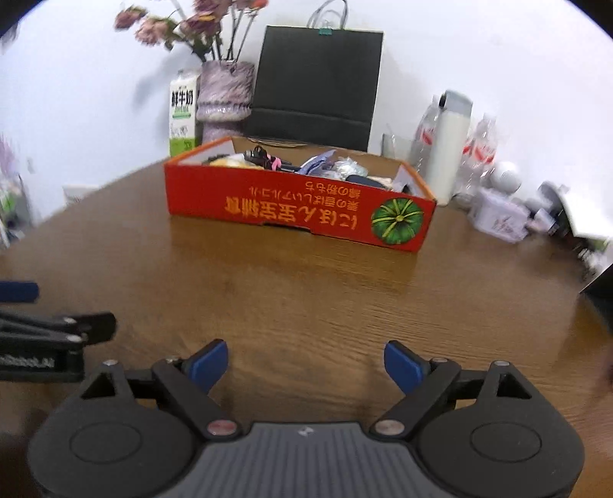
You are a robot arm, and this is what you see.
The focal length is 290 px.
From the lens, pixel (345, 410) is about 15.2 cm away.
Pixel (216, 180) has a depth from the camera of 29.6 cm.
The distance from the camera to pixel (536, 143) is 47.3 cm.
